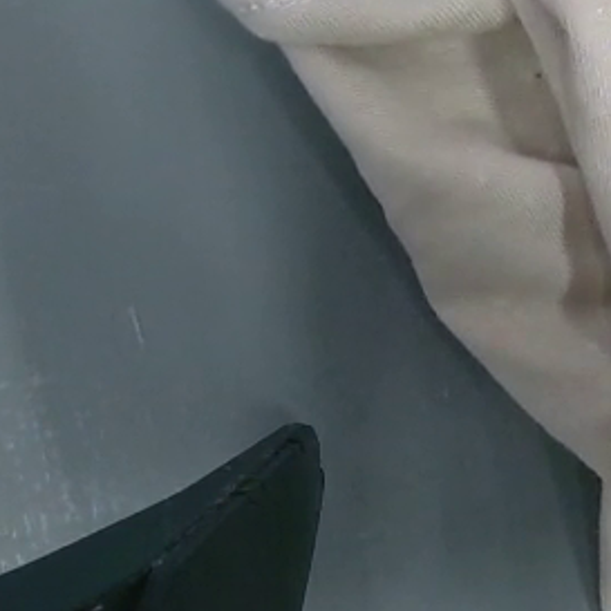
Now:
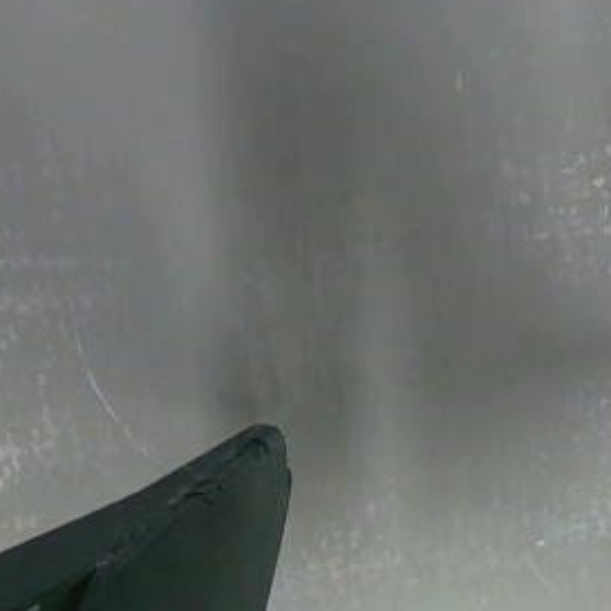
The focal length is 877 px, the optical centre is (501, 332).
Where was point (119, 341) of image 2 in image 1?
out of view
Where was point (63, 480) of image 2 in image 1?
out of view
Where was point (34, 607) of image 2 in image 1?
on the gripper
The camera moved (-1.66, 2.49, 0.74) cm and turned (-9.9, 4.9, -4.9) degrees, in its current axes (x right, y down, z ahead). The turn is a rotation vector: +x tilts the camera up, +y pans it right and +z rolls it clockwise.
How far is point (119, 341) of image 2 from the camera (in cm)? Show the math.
Same point in image 1: out of view, so can't triangulate
Estimated depth ≈ 14.8 cm
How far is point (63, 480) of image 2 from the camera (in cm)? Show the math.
Same point in image 1: out of view, so can't triangulate
Estimated depth ≈ 15.2 cm
